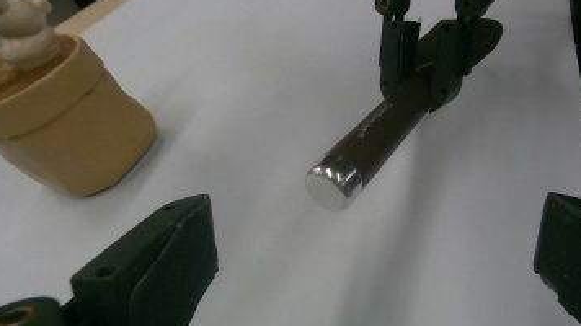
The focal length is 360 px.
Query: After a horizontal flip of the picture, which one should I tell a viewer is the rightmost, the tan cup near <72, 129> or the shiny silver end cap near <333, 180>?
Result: The tan cup.
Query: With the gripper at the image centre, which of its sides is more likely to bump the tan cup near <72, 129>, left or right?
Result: Left.
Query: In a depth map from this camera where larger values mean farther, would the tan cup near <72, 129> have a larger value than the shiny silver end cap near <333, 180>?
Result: Yes.
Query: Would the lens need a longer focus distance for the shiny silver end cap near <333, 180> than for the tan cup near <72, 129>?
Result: No.
